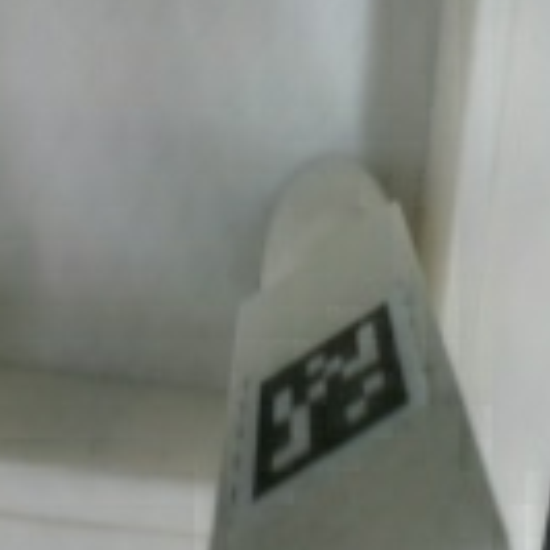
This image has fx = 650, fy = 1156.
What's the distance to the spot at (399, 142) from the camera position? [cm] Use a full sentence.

The spot at (399, 142) is at a depth of 14.8 centimetres.

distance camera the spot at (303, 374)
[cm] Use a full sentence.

From the viewpoint of this photo, the spot at (303, 374) is 9.3 centimetres away.

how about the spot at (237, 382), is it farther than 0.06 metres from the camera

Yes.

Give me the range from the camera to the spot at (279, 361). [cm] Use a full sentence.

Relative to the camera, the spot at (279, 361) sits at a depth of 9.9 centimetres.

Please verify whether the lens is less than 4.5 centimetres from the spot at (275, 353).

No.

